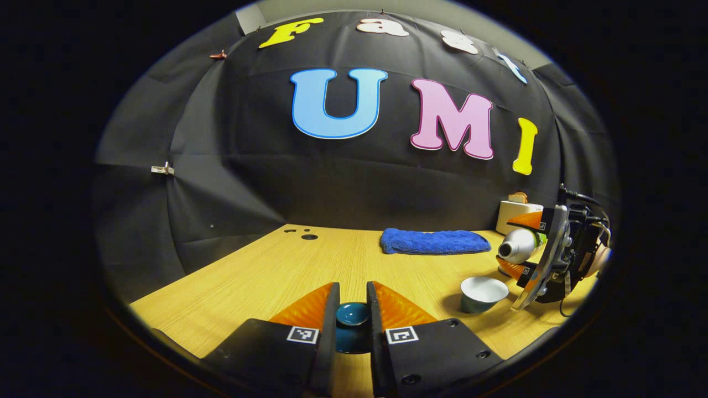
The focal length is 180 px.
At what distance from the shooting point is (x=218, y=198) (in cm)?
51.7

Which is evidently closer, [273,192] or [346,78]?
[346,78]

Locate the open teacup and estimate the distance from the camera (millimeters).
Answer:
(484,292), 192 millimeters

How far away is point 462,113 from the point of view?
0.52 metres

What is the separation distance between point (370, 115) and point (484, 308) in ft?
2.10

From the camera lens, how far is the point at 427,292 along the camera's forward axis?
27.1 cm

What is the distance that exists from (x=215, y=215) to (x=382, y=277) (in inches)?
24.06

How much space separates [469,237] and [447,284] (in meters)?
0.33

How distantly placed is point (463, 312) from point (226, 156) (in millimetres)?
837

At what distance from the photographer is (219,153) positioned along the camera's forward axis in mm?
498

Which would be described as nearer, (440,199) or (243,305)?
(243,305)

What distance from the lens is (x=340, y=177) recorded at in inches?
24.58

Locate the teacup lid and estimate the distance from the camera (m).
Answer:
(352, 314), 0.103 m

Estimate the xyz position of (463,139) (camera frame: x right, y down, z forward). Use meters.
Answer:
(0.406, -0.277, 0.556)

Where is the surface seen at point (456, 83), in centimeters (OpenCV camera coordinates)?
(40.7, -55.7, 47.5)

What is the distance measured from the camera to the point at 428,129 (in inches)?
21.64

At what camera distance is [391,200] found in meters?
0.66

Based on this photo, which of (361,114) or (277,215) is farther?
(277,215)

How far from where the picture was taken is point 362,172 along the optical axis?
61.6 cm
